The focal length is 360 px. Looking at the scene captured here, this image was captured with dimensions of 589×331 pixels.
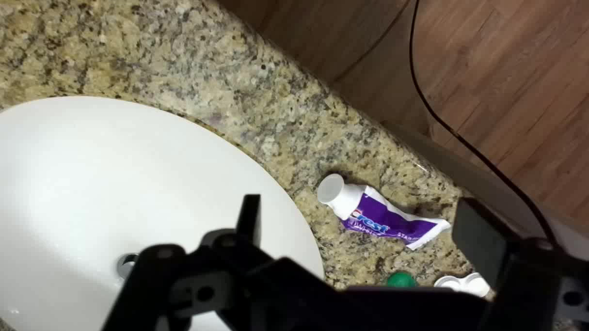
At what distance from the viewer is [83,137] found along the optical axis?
33.7cm

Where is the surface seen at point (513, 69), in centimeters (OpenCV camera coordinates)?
(77.1, -34.0, 125.5)

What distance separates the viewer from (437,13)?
3.869 ft

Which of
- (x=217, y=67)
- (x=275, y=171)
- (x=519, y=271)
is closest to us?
(x=519, y=271)

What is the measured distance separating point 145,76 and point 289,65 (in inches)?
5.15

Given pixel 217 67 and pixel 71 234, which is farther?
pixel 71 234

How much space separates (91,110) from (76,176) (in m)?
0.07

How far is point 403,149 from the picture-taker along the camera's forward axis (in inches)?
14.54

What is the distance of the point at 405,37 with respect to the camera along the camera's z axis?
120.3 cm

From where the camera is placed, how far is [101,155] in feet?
1.13

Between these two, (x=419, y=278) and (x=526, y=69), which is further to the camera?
(x=526, y=69)

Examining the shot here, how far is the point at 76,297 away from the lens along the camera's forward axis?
400 mm

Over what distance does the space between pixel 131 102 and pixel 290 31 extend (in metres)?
0.94

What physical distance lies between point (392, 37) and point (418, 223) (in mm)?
971

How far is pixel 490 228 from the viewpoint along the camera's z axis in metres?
0.13

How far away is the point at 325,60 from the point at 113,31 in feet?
3.19

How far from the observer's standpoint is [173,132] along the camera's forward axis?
0.34 m

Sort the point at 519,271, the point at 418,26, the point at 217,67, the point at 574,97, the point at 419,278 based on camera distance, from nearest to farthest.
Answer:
the point at 519,271, the point at 217,67, the point at 419,278, the point at 418,26, the point at 574,97

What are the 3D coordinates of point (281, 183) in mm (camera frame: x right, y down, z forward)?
(-13, 19, 370)

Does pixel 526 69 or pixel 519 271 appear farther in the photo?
pixel 526 69

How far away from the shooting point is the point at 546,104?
1305 millimetres

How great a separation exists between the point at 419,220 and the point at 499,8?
1.13m

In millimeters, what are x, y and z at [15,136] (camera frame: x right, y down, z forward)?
(-259, -27, 332)
